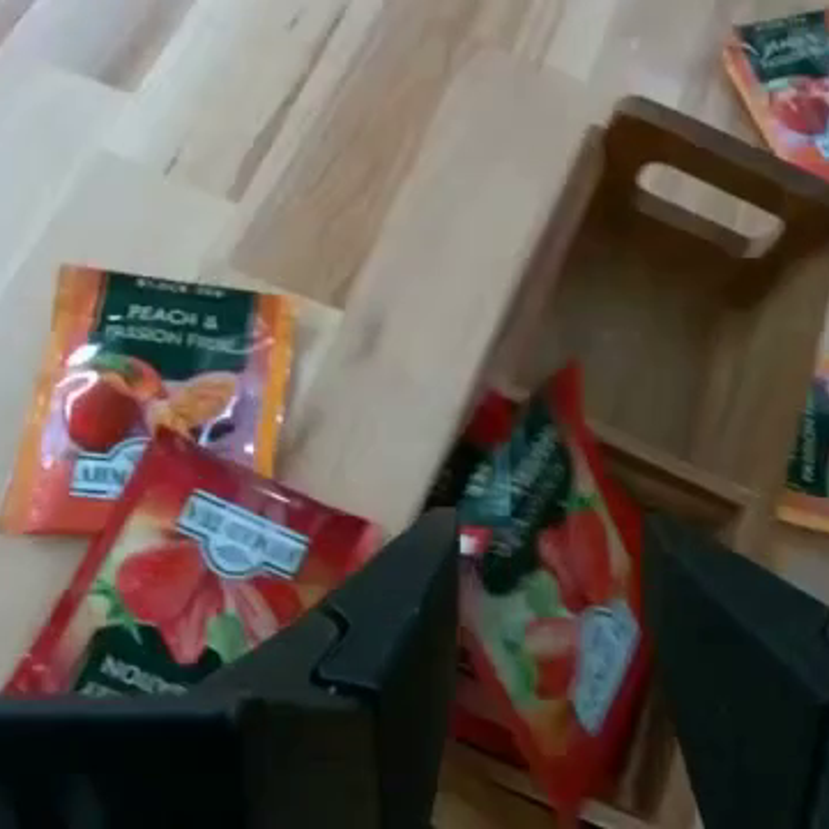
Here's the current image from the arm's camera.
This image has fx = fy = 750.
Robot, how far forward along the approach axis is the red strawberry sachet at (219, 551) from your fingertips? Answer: 7.2 cm
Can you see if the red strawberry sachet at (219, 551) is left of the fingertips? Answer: yes
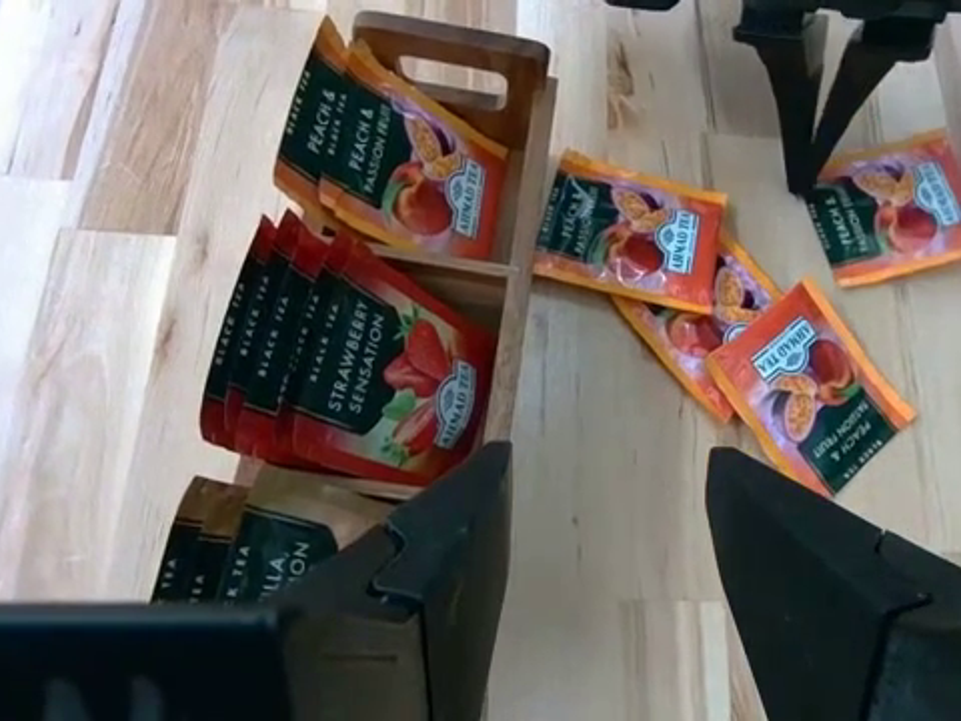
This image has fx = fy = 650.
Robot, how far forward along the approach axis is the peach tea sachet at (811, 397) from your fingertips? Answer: 15.0 cm
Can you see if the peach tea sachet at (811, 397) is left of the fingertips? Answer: no
